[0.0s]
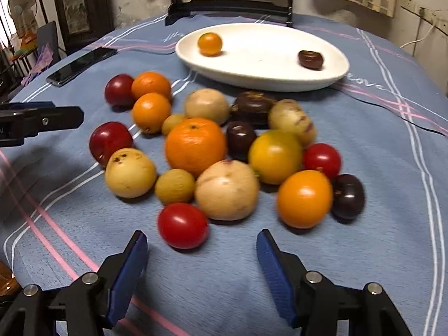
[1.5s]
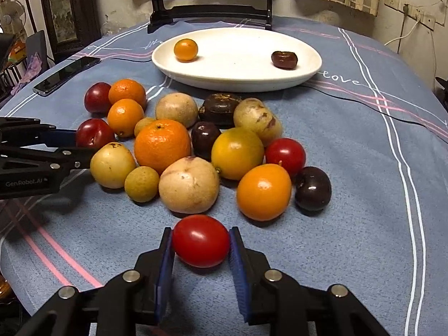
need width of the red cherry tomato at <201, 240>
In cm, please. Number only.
2.8
